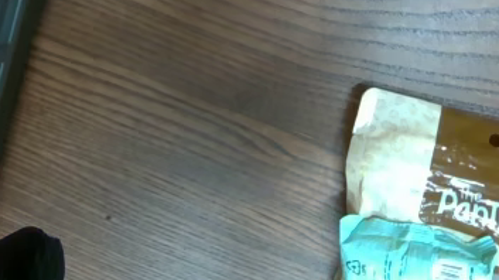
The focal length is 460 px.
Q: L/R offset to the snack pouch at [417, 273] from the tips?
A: right by 7.3 cm
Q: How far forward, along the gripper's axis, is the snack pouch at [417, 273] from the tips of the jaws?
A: ~10.0 cm
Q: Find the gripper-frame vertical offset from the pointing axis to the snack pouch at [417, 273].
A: down by 11.5 cm
